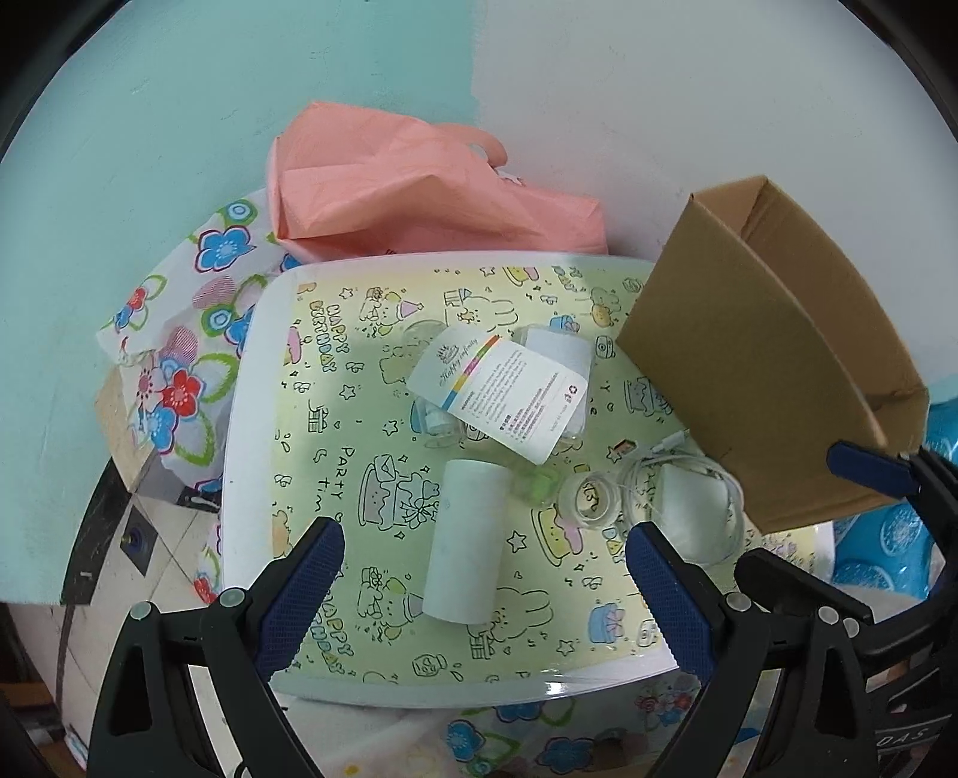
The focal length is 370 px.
(1) When adding a border on one side to centre the flower-print cloth near (174, 339), which side is left without a border, right or left?
Solution: right
(2) To remove the part of the flower-print cloth near (174, 339) from the shot by discarding one half, right or left, which half goes?
Solution: left
